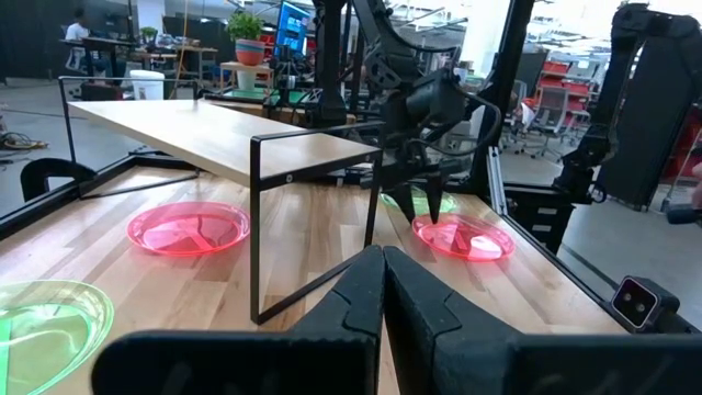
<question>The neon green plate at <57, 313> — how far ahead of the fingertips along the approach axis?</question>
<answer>In the gripper's forward direction, the gap from the tips to the neon green plate at <57, 313> measures 0.171m.</answer>
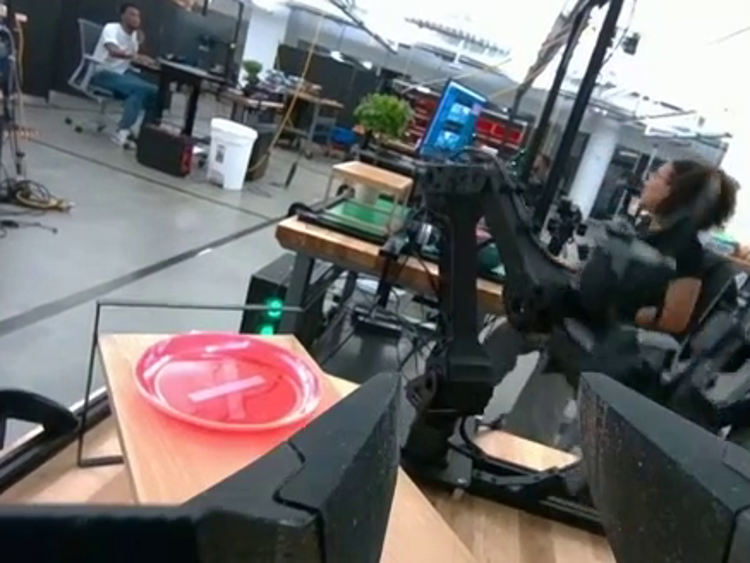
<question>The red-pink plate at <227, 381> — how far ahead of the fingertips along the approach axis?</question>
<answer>In the gripper's forward direction, the gap from the tips to the red-pink plate at <227, 381> measures 0.340m.</answer>
